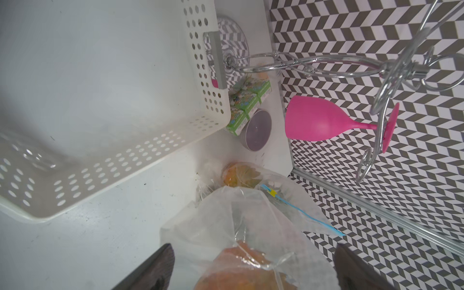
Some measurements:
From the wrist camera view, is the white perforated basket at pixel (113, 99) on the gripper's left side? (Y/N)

Y

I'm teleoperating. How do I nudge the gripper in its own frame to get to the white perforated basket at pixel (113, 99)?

left 20.6 cm, up 4.1 cm and forward 20.8 cm

